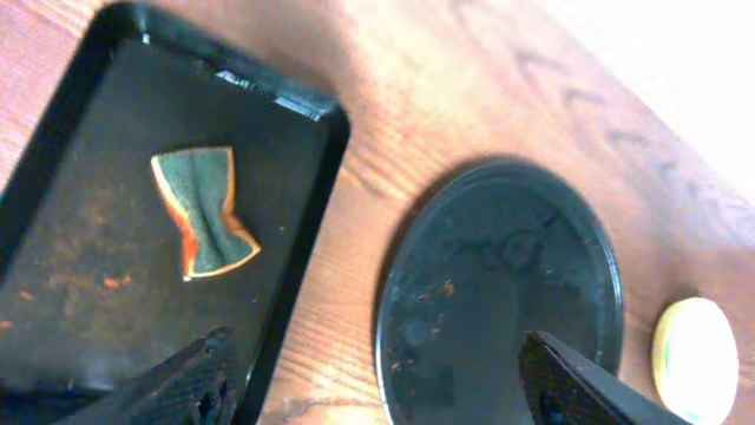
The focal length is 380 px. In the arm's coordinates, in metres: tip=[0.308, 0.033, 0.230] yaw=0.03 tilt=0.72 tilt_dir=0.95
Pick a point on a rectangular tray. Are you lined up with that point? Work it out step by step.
Rectangular tray: at (161, 92)
Going straight down, the gripper lands at: (237, 280)
Error right in the picture ≈ -0.063 m
Error up in the picture ≈ 0.143 m
Picture right, in the arm's axes = (cos(yaw), sin(yaw)) = (cos(0.03), sin(0.03)) = (1.000, 0.030)
Picture up, in the arm's axes = (-sin(yaw), cos(yaw)) = (-0.030, 1.000)
Move = error right * picture right + error up * picture up = -0.063 * (1.000, 0.030) + 0.143 * (-0.030, 1.000) = (-0.067, 0.141) m
New position = tip + move = (0.308, 0.033) + (-0.067, 0.141) = (0.241, 0.174) m
Distance to move = sqrt((-0.067)^2 + 0.141^2) = 0.156 m
Lined up (within 0.02 m)? 0.156 >= 0.02, so no
